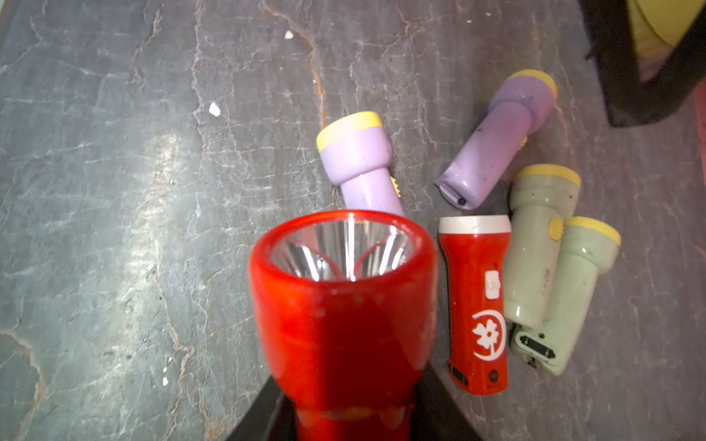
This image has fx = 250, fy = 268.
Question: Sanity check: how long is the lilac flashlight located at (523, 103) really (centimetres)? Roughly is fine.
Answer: Approximately 13 cm.

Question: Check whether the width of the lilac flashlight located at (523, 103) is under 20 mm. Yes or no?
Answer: no

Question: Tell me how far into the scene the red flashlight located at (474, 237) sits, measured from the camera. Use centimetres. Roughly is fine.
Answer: Its depth is about 16 cm.

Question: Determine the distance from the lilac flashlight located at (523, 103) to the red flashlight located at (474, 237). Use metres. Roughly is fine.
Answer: It's about 0.12 m.

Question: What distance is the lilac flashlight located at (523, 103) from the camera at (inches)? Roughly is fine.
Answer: About 8 in from the camera.

